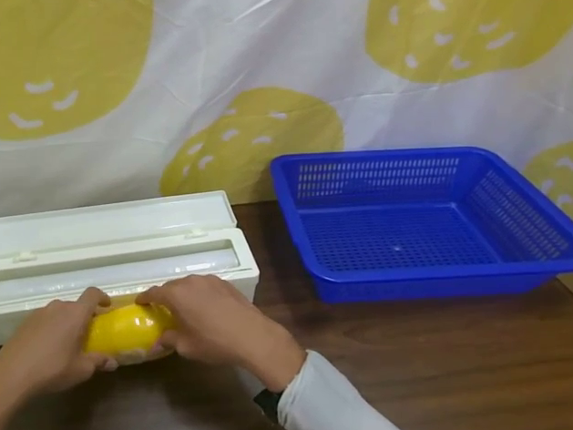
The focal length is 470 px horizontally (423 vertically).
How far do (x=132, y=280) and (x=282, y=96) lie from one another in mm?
341

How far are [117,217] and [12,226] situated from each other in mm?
140

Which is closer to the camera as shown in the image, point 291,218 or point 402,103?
point 291,218

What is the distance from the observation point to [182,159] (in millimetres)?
661

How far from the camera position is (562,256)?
672mm

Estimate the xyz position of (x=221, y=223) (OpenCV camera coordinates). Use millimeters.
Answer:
(-87, 14, 633)

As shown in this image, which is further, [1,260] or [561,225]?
[561,225]

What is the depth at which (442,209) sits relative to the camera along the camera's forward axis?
0.827m

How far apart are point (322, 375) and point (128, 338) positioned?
0.204 m

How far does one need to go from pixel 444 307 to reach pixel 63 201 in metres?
0.552

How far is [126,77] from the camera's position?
518 mm

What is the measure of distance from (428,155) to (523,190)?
13.6cm

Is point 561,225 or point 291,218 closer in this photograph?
point 291,218

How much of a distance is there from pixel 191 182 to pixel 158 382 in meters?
0.327

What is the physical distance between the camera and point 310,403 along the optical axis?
0.416 metres

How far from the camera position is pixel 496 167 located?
77.2cm

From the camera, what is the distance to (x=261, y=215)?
79.6cm

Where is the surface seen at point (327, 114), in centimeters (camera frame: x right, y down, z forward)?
(5.9, -16.5, 70.6)

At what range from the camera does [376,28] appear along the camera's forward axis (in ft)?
2.096

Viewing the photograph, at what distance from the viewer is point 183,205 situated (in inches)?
25.53

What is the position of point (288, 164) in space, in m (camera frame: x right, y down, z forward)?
(0.002, -0.085, 0.717)
